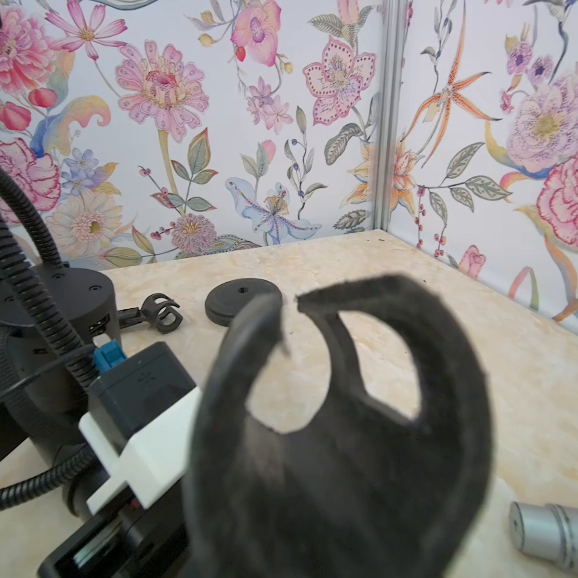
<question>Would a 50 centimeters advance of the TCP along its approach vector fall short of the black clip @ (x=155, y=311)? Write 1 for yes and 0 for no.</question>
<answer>0</answer>
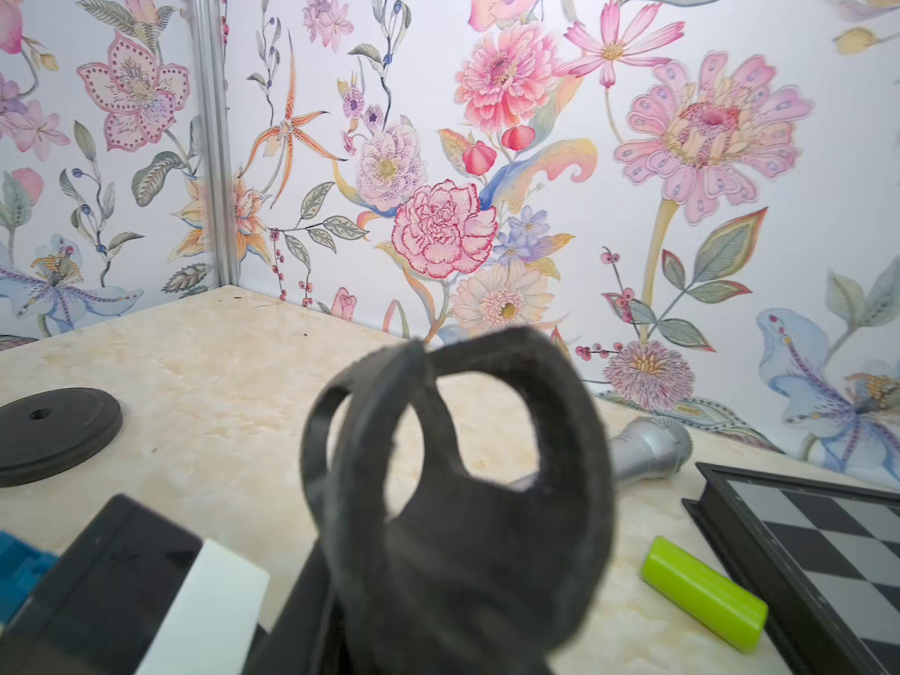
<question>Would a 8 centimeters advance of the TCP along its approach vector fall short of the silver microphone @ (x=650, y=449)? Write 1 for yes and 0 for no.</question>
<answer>1</answer>
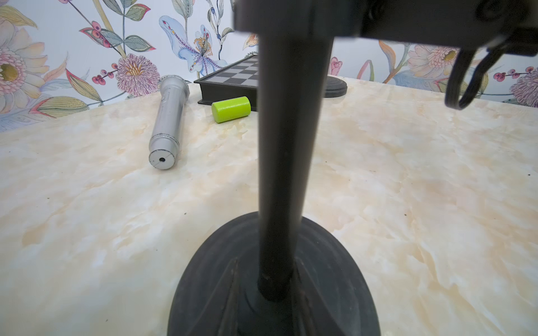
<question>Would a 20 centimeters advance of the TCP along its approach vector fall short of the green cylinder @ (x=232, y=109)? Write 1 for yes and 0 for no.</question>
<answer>1</answer>
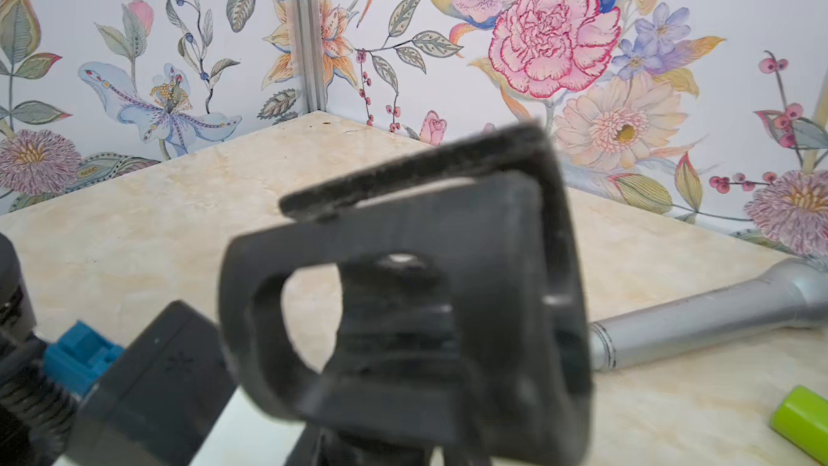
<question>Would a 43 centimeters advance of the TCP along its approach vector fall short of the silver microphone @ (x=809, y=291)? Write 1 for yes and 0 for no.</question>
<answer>0</answer>
